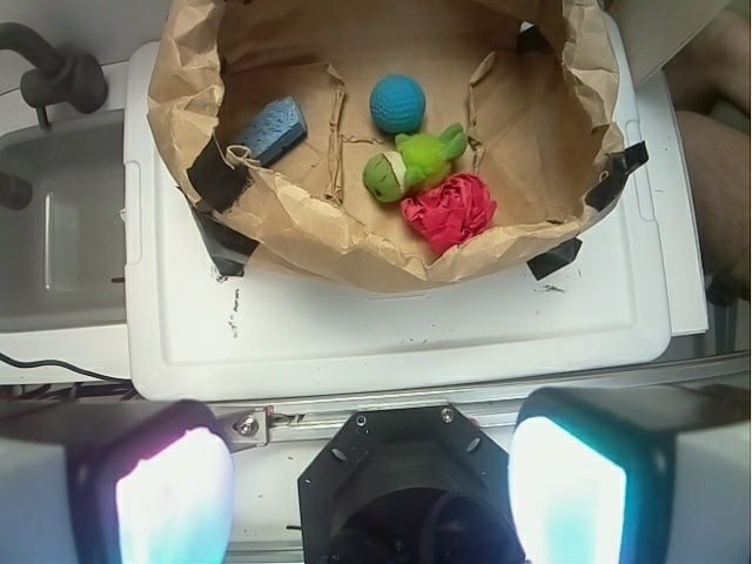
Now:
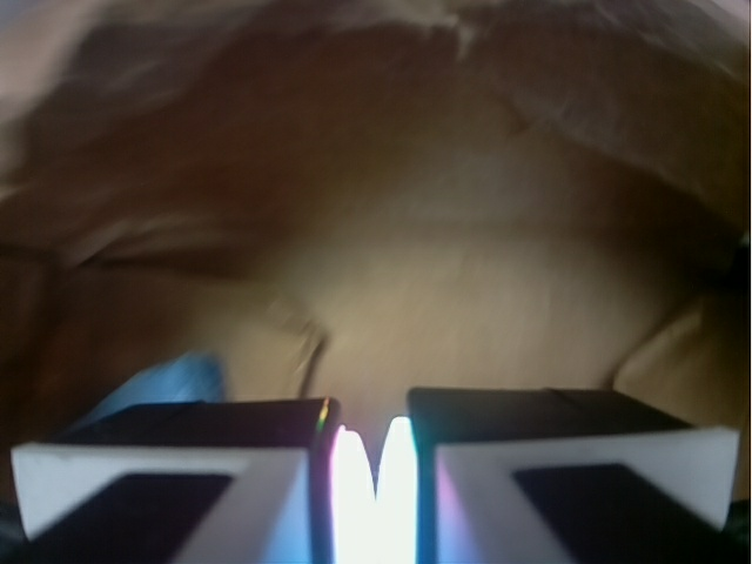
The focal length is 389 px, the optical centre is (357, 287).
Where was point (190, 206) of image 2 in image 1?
[282, 34]
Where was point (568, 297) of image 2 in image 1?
[449, 66]
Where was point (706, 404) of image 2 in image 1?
[512, 101]
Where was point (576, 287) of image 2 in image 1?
[452, 61]
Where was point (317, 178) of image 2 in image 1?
[340, 16]
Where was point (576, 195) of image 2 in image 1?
[446, 18]
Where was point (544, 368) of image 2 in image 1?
[442, 95]
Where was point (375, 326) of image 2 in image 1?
[368, 85]
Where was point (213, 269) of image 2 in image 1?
[290, 68]
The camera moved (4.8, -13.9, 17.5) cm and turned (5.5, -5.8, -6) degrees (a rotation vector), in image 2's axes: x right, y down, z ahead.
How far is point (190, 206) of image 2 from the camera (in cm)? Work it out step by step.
In image 1: (282, 34)
Lens distortion: too large to triangulate
Depth by eye ≈ 13.0 cm
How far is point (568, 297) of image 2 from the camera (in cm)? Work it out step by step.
In image 1: (449, 66)
Lens distortion: small
Without the rotation = (449, 66) rotated by (-5.5, 5.8, 6) degrees = (507, 119)
Shift in y = 119 - 297 = -178 px
Pixels from centre = 119 - 287 = -168 px
Depth = (focal length × move down - pixels from centre × move ahead) / shift = (389 × (-13.9) - (-168) × 17.5) / (-178) = (-5407.1 - (-2940)) / (-178) = -2467.1 / (-178) = 13.9 cm
